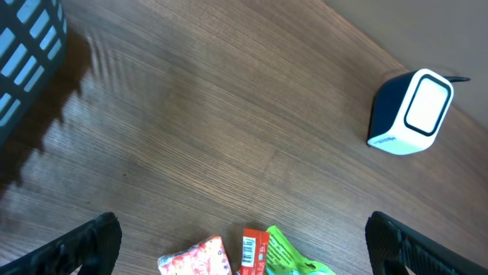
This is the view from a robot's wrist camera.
<question>I'm the arm. In my wrist camera, how far is the green packet at (x=287, y=263) above or below where I'm pointing? Reply in plain English.</question>
<answer>Just 21.5 cm down.</answer>
<question>I'm the arm. In my wrist camera, how far is the small red-and-white packet at (x=256, y=237) above or below where I'm pointing? Reply in plain English.</question>
<answer>Just 17.6 cm down.</answer>
<question>quick check: the green packet at (x=287, y=263) left or right of the tool tip
Reply in plain English.</question>
<answer>The answer is right.</answer>
<question>Tell me if the small red-and-white packet at (x=256, y=237) is further right than the fingers.</question>
<answer>yes</answer>
